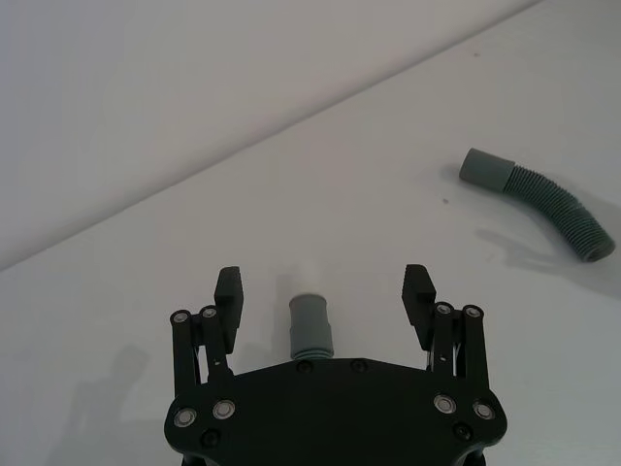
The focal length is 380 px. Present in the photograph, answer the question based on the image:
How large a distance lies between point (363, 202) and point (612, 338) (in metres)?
0.208

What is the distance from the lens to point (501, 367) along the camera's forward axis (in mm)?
249

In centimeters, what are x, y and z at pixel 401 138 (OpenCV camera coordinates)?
(9.5, -9.9, 39.3)

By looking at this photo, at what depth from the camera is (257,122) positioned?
0.368 m

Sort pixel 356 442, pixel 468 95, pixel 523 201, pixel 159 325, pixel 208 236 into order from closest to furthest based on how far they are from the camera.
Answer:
1. pixel 356 442
2. pixel 159 325
3. pixel 208 236
4. pixel 523 201
5. pixel 468 95

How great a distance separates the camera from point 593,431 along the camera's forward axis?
0.229 metres

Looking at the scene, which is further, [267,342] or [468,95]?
[468,95]

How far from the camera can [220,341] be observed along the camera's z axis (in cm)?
13.2

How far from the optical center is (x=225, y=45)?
0.955ft

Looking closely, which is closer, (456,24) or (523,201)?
(523,201)

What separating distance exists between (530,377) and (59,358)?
0.292 m

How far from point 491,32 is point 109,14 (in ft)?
1.809

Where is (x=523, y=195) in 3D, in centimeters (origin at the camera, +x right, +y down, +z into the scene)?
(19.1, -3.5, 33.8)

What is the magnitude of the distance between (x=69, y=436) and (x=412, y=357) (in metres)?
0.201

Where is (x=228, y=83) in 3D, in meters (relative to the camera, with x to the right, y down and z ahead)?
(-0.067, -0.126, 0.317)

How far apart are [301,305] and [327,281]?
0.031 meters

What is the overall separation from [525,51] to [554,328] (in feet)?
1.460

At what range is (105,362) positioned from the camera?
222mm

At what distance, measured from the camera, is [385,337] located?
254 mm

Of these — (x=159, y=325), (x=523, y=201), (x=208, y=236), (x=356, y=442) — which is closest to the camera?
(x=356, y=442)

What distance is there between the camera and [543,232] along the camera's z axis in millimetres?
329

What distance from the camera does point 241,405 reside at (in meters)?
0.096
